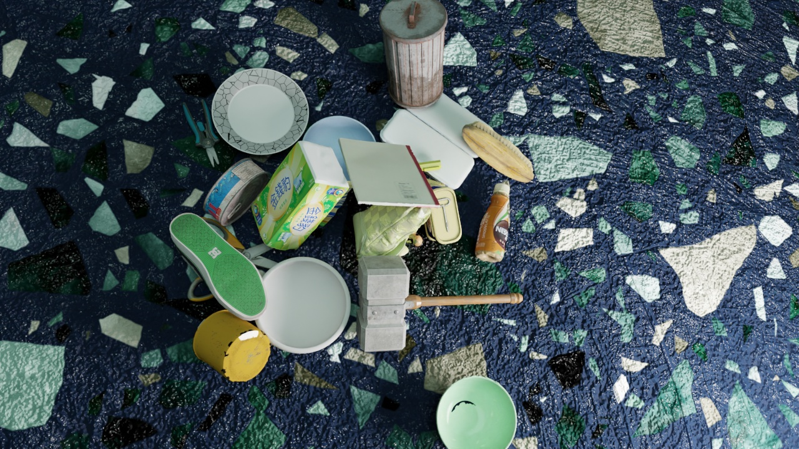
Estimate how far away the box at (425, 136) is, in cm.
124.6
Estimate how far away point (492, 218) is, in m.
1.17
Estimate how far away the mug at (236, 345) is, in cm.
99.8
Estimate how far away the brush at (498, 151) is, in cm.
122.9
